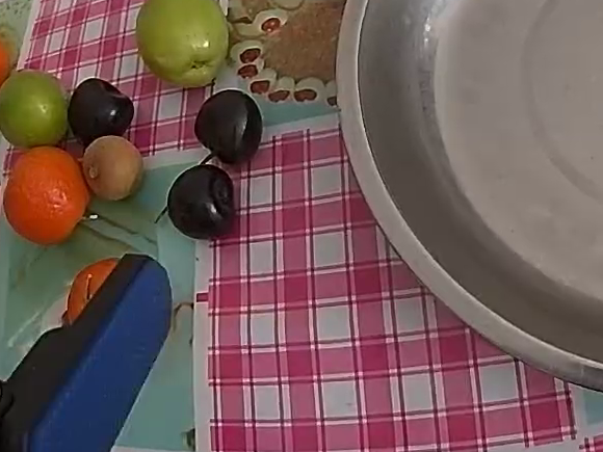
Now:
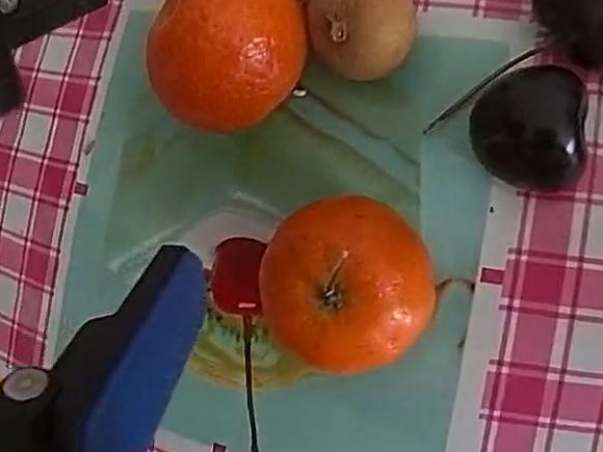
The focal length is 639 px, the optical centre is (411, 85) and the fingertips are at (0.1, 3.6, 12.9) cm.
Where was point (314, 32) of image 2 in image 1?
[86, 177]
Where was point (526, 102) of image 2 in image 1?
[186, 189]
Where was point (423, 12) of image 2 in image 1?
[152, 155]
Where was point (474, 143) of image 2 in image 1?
[174, 221]
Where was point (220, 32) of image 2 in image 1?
[34, 185]
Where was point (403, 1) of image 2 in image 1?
[129, 149]
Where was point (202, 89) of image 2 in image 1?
[32, 221]
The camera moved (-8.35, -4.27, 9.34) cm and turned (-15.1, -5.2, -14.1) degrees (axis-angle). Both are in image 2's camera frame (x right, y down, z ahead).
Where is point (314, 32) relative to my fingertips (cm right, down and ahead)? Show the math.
Same point in image 1: (86, 177)
Lens distortion: too large to triangulate
Depth by eye: about 14.4 cm
Right of the camera = (x - centre x) * depth / focal length = (314 - 411) * 14.4 / 639 = -2.2 cm
Down from the camera = (y - centre y) * depth / focal length = (32 - 85) * 14.4 / 639 = -1.2 cm
Offset = (right, down, depth) - fingertips = (-2.2, -1.2, 14.4) - (0.1, 3.6, 12.9) = (-2.3, -4.8, 1.5) cm
Would the fingertips close on that exact spot? no
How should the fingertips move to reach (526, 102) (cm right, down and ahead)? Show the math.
Same point in image 1: (186, 189)
Lens distortion: too large to triangulate
Depth by eye: about 12.9 cm
Right of the camera = (x - centre x) * depth / focal length = (526 - 411) * 12.9 / 639 = 2.3 cm
Down from the camera = (y - centre y) * depth / focal length = (102 - 85) * 12.9 / 639 = 0.3 cm
Offset = (right, down, depth) - fingertips = (2.3, 0.3, 12.9) - (0.1, 3.6, 12.9) = (2.2, -3.3, 0.0) cm
Would the fingertips close on that exact spot? no
